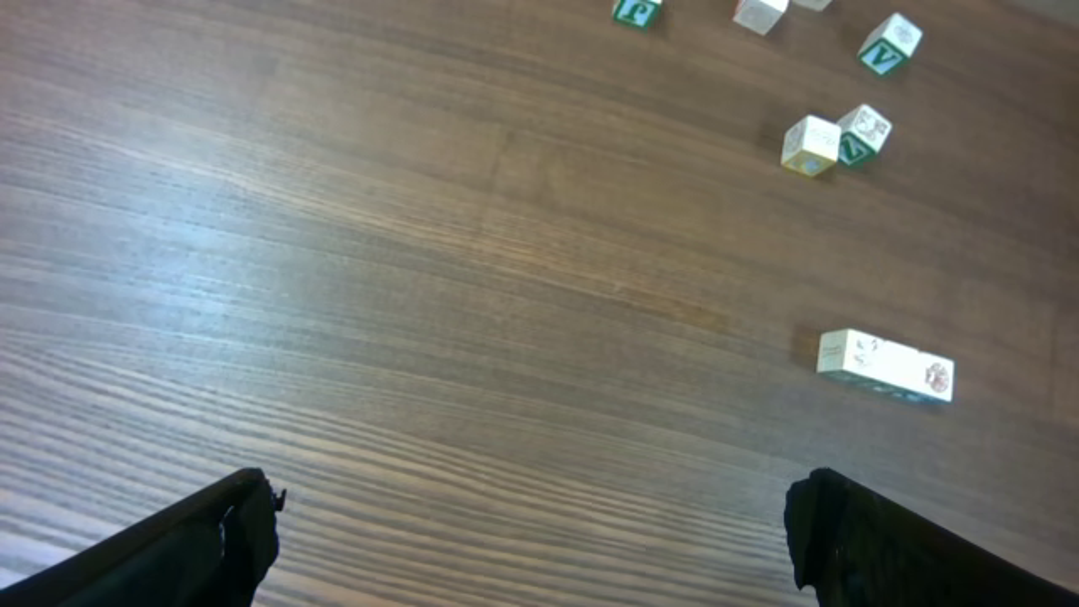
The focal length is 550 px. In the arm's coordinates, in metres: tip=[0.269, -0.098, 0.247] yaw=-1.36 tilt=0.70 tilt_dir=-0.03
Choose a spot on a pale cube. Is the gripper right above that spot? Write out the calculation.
Pale cube: at (867, 127)
Going straight down, the gripper lands at: (459, 446)
Offset right in the image ≈ 0.301 m
Offset up in the image ≈ 0.240 m
Image right, in the arm's axes = (cos(yaw), sin(yaw)) = (cos(-1.36), sin(-1.36)) = (0.209, -0.978)
Image up, in the arm's axes = (-sin(yaw), cos(yaw)) = (0.978, 0.209)
Move = offset right * image right + offset up * image up = 0.301 * (0.209, -0.978) + 0.240 * (0.978, 0.209) = (0.298, -0.244) m
Goal = tip + move = (0.269, -0.098) + (0.298, -0.244) = (0.567, -0.342) m
Distance to move = sqrt(0.298^2 + (-0.244)^2) = 0.385 m
Lined up (within 0.02 m)? 0.385 >= 0.02, so no
